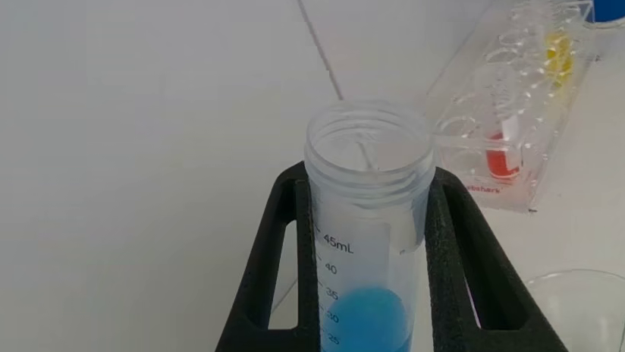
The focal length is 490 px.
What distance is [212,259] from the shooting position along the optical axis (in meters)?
0.39

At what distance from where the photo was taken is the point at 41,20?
0.891 feet

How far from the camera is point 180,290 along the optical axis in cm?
37.0

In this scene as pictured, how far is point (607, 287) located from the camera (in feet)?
0.80

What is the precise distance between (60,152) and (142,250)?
8.8cm

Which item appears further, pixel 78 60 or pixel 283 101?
pixel 283 101

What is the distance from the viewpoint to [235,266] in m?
0.41

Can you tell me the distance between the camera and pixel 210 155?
14.58 inches

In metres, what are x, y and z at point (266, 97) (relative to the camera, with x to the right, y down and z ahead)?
(-0.037, -0.063, 0.400)

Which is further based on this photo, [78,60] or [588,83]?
[588,83]

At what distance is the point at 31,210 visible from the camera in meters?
0.28

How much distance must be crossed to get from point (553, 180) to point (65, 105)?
0.39 metres

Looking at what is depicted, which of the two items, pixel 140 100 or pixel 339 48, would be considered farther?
pixel 339 48

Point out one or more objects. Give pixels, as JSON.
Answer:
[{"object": "tube", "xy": [367, 289]}]

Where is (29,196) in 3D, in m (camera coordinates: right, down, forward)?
(-0.162, 0.012, 0.282)

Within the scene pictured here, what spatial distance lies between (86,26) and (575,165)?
0.40 meters

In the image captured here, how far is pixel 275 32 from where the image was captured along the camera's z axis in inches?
15.54

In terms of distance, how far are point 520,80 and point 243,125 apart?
246mm
